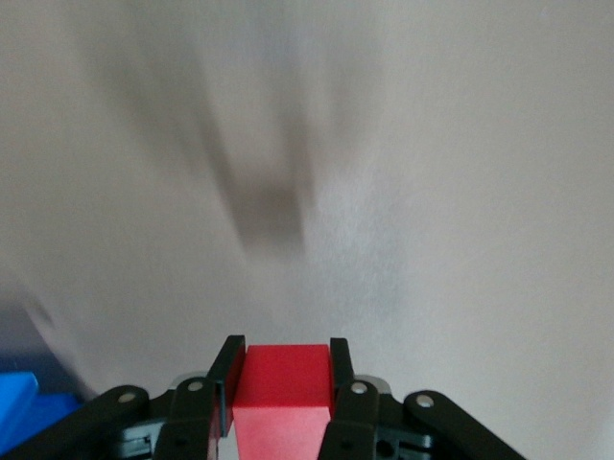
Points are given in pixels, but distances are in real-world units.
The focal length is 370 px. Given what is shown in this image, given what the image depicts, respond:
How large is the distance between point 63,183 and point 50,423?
15.0 centimetres

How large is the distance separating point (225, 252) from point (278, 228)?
0.114 feet

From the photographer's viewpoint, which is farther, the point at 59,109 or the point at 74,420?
the point at 59,109

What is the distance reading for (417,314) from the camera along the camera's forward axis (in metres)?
0.230

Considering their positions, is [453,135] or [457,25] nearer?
[457,25]

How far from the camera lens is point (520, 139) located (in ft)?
0.602

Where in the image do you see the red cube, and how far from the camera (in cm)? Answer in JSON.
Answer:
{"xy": [285, 397], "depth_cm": 12.6}

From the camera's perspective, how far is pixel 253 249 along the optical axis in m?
0.213

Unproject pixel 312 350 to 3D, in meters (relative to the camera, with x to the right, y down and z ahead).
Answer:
(0.001, 0.047, 0.150)

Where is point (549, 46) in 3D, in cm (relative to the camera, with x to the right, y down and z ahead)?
(10.8, -8.4, 16.6)

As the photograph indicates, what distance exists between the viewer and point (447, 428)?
0.097 metres

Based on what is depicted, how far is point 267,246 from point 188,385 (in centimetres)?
10.4

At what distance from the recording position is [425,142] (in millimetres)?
186

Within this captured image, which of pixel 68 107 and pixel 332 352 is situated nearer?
pixel 332 352

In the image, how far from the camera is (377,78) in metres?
0.173

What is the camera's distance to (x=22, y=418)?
0.732 feet

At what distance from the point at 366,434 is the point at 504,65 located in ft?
0.550

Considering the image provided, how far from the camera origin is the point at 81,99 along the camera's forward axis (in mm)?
180
